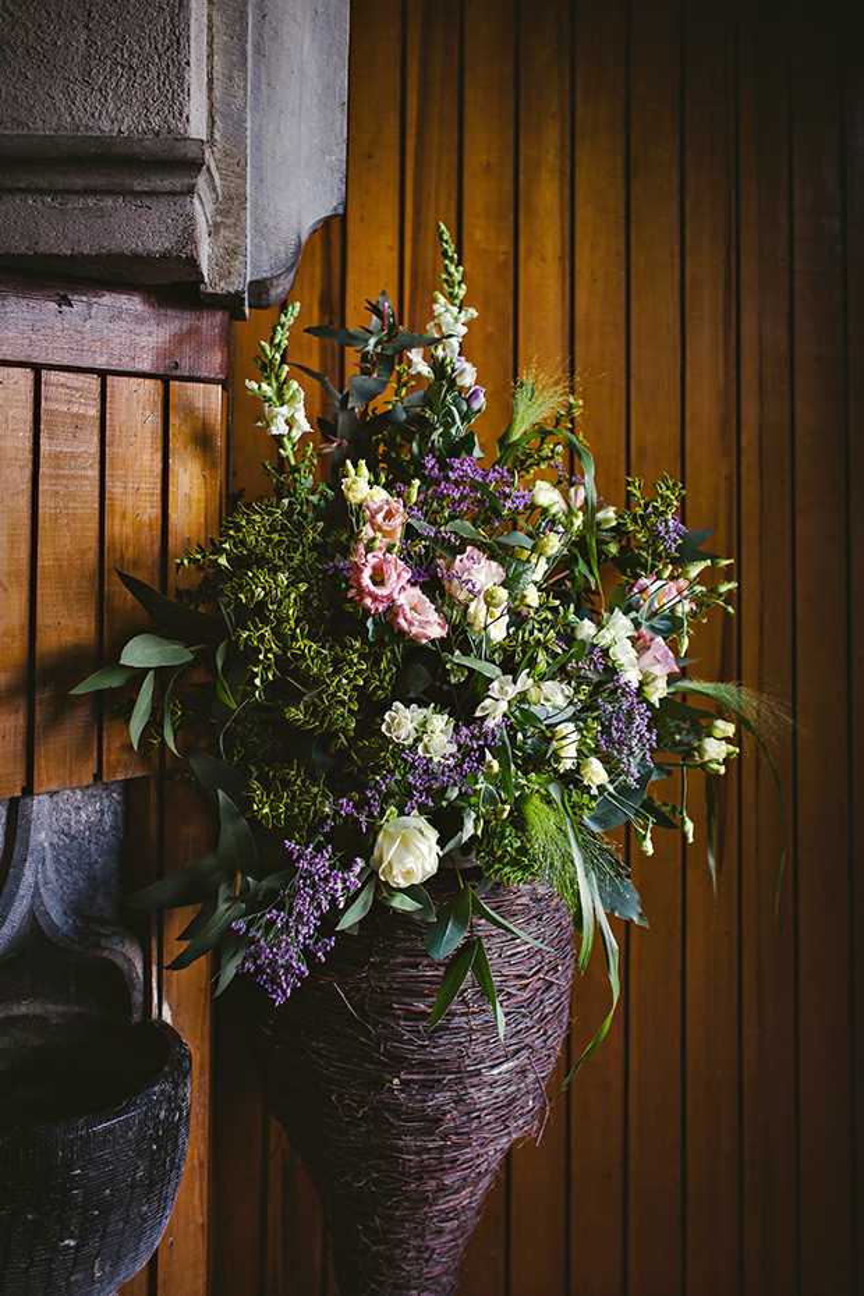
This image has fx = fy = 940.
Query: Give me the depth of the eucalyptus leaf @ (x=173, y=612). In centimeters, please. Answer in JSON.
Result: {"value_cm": 75.9}
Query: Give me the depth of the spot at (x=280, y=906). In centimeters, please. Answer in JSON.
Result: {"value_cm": 72.3}
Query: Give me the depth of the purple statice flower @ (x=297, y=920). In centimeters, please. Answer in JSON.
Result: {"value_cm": 71.5}
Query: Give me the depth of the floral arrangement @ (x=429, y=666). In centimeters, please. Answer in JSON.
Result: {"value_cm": 77.9}
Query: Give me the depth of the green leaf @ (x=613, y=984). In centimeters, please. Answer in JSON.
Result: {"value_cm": 69.6}
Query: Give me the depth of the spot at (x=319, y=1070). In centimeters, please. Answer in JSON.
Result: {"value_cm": 75.2}
